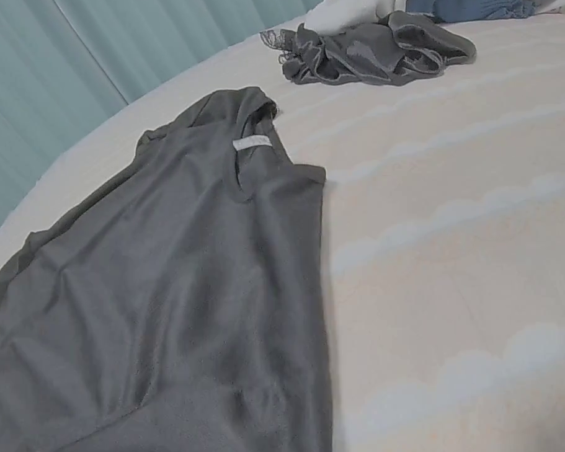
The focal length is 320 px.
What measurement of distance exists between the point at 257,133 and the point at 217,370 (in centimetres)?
25.3

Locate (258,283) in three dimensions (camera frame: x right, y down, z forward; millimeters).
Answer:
(-13, 29, 162)

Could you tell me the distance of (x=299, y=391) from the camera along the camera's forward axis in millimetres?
108

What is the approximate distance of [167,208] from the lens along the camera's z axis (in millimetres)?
294

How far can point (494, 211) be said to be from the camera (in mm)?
141

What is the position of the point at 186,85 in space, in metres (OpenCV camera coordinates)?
(-0.267, -0.398, 0.890)

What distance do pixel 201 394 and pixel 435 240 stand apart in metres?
0.126

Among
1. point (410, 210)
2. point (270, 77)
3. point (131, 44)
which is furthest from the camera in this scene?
point (131, 44)

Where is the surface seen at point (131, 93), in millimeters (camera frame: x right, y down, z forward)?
(-790, -721, 1642)

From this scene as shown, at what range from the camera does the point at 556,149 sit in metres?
0.156

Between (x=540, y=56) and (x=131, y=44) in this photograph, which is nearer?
(x=540, y=56)

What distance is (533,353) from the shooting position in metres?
0.088

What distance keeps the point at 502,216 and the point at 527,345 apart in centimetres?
6.8

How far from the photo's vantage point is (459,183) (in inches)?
6.50

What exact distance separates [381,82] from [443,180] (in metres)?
0.175

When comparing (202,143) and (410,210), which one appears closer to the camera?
(410,210)

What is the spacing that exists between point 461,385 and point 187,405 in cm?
11.1

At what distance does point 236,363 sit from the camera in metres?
0.128

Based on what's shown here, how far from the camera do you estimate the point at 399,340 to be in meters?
0.114

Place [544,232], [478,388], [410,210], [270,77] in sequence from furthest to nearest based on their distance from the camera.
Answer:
[270,77]
[410,210]
[544,232]
[478,388]

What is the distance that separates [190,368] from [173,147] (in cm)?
32.0

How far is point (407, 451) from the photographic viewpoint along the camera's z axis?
86 mm

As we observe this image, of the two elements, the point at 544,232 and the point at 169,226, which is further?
the point at 169,226
